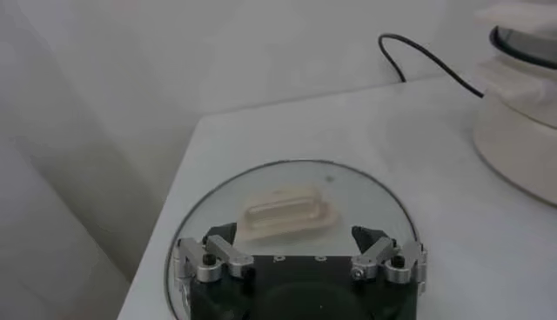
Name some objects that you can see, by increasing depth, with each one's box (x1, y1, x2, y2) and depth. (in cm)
- glass pot lid: [164, 160, 419, 319], 29.5 cm
- white electric cooker: [473, 3, 557, 204], 31.3 cm

